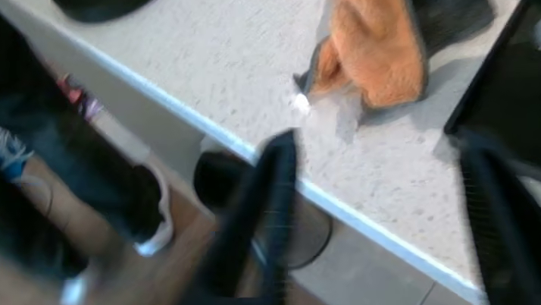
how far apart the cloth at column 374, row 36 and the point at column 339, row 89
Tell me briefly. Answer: Somewhere around 4.8 centimetres.
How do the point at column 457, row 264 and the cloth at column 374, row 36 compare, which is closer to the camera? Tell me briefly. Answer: Going with the point at column 457, row 264.
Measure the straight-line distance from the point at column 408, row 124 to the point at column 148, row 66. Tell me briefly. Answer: ~23.0 centimetres
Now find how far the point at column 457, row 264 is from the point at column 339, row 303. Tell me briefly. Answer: ~84.7 centimetres
